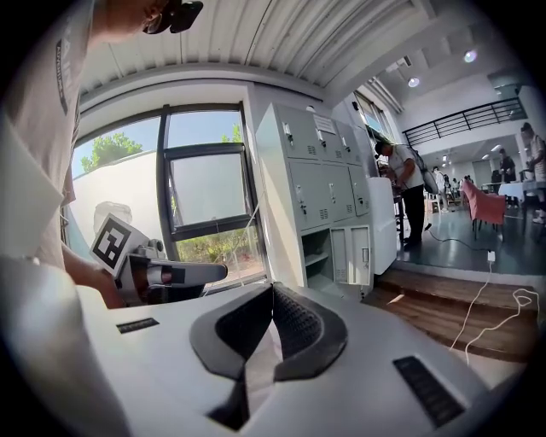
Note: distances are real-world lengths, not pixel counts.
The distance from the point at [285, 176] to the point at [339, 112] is 205.8 cm.
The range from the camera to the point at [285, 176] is 73.9 cm.
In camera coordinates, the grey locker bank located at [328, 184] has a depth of 85.3 cm.
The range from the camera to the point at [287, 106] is 74.5 cm.
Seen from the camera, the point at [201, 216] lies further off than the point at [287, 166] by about 46.1 cm.
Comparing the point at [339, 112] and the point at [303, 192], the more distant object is the point at [339, 112].
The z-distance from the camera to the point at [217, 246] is 124.4 cm.
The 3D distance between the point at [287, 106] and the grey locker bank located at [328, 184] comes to 64.4 cm.
